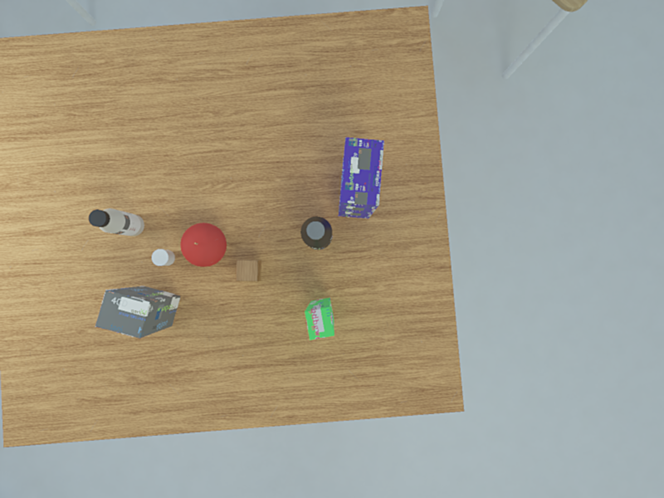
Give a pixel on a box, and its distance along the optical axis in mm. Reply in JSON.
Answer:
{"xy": [360, 178], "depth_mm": 629}

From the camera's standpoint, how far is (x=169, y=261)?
0.79 meters

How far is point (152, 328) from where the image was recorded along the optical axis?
704 mm

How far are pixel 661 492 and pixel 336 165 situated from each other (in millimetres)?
1836

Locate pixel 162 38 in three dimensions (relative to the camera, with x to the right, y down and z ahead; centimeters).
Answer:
(-34.7, -43.0, 82.3)

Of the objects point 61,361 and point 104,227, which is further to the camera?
point 61,361

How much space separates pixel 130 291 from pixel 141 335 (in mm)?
88

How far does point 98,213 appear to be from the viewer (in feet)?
2.24

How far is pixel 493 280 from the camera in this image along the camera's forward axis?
1.59 meters

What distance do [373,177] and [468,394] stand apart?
1251 mm

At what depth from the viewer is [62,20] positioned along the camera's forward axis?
5.359 ft

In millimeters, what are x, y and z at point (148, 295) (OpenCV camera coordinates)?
(-328, 82, 720)

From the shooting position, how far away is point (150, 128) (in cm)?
81.6

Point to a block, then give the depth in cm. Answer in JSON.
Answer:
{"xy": [248, 270], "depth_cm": 76.3}

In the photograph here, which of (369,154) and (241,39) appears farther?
(241,39)

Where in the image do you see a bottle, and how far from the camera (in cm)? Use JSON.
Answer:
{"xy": [116, 222], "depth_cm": 71.1}

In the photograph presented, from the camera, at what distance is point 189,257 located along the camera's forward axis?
738mm

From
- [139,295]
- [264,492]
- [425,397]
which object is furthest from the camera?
[264,492]

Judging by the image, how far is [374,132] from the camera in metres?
0.81

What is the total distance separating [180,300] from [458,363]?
0.56 m
